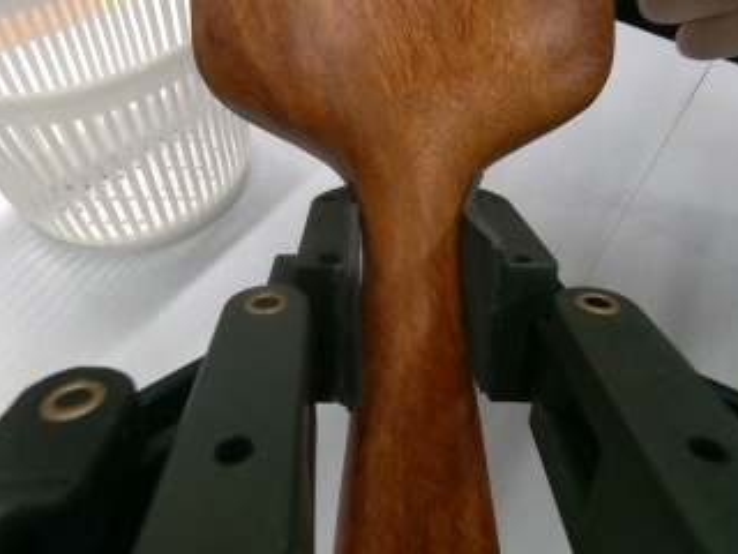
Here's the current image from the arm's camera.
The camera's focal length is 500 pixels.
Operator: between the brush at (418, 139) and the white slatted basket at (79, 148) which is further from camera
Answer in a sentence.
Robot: Depth comparison of the brush at (418, 139) and the white slatted basket at (79, 148): the farther is the white slatted basket.
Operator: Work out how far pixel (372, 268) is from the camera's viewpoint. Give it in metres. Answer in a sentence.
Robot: The distance between the camera and pixel (372, 268) comes out to 0.096 metres.
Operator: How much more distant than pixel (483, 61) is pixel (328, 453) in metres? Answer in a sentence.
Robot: Pixel (328, 453) is more remote from the camera than pixel (483, 61) by 0.102 metres.
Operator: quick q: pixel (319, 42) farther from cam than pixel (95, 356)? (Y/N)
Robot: N
